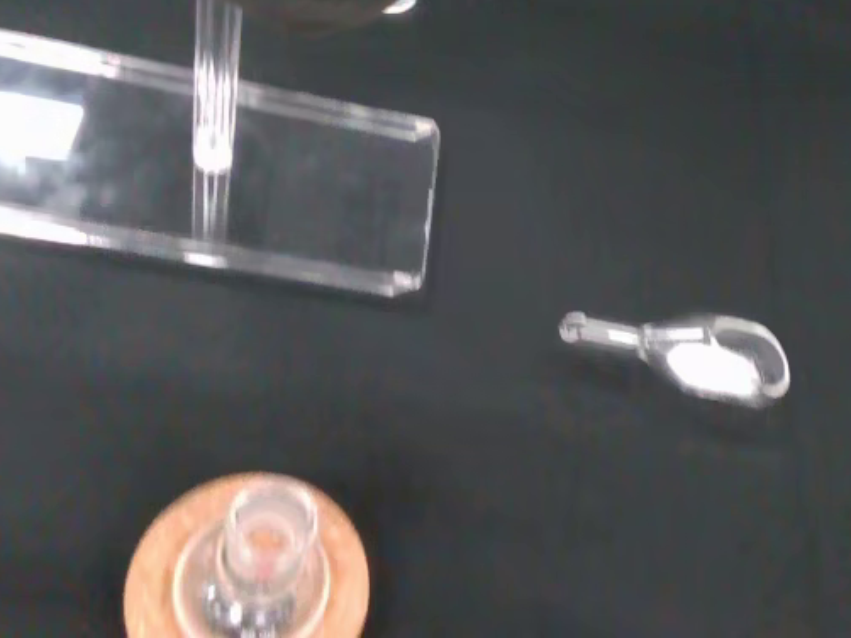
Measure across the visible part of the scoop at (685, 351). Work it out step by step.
True size: about 10.7 cm
Opposite edges: (560, 328), (788, 371)
Size in the image = sqrt((788 - 560)^2 + (371 - 328)^2) = 232 px
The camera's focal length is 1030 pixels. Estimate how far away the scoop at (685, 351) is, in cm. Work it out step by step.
Depth = focal length * true size / size in the image = 1030 * 10.7 / 232 = 47.5 cm
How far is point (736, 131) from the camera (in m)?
0.56
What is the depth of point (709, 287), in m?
0.50
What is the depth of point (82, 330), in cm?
40.7
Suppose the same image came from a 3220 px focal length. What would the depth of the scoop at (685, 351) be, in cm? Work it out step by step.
Depth = focal length * true size / size in the image = 3220 * 10.7 / 232 = 148.5 cm
